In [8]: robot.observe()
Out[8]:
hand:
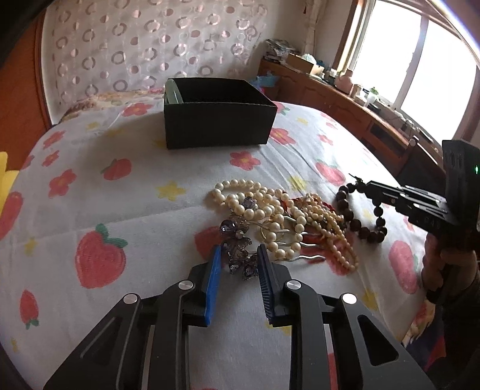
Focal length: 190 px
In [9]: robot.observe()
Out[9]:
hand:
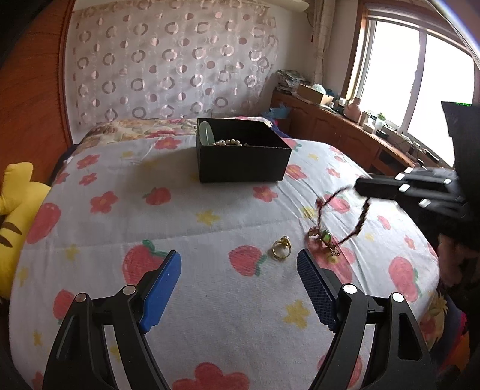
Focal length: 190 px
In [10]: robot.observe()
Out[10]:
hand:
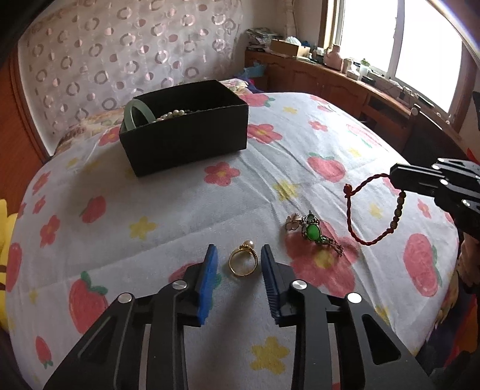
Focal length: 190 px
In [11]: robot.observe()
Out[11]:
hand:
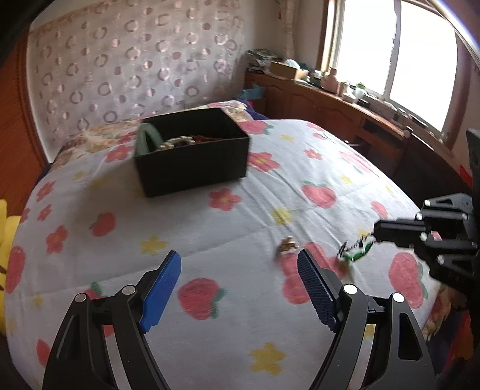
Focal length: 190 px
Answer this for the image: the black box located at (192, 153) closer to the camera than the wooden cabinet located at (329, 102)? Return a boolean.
true
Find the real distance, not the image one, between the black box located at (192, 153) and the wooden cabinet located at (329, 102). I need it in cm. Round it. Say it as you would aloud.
one hundred forty-two centimetres
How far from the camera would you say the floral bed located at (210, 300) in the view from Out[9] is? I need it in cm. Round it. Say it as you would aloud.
fourteen centimetres
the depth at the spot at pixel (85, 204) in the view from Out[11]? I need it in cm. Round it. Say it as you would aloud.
eighteen centimetres
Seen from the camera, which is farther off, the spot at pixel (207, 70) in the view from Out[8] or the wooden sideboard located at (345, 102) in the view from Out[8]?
the spot at pixel (207, 70) in the view from Out[8]
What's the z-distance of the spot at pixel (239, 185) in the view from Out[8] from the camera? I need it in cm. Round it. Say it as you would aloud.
seventeen centimetres
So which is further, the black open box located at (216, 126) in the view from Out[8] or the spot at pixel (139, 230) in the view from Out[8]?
the black open box located at (216, 126) in the view from Out[8]
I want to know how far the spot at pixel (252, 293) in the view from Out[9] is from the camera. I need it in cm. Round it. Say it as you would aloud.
fifteen centimetres
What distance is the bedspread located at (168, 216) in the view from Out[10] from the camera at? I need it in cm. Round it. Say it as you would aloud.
fifteen centimetres
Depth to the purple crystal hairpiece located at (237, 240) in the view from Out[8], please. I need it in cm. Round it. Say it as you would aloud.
thirteen centimetres
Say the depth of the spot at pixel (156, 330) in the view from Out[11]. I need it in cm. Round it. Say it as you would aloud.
ten centimetres
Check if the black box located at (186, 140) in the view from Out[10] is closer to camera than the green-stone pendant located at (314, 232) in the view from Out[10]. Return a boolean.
false
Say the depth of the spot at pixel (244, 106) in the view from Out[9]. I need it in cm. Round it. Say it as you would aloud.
one hundred ninety-nine centimetres
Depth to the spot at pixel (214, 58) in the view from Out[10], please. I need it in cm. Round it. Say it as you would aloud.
one hundred fifty-two centimetres
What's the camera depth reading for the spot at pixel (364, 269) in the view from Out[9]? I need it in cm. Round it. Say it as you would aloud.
eighteen centimetres
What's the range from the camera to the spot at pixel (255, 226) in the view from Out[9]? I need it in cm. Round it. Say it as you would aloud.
twenty-one centimetres
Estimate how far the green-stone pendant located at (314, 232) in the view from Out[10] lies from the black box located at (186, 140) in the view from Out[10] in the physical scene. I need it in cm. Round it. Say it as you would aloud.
fourteen centimetres
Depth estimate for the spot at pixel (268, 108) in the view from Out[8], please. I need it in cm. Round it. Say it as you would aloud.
nineteen centimetres
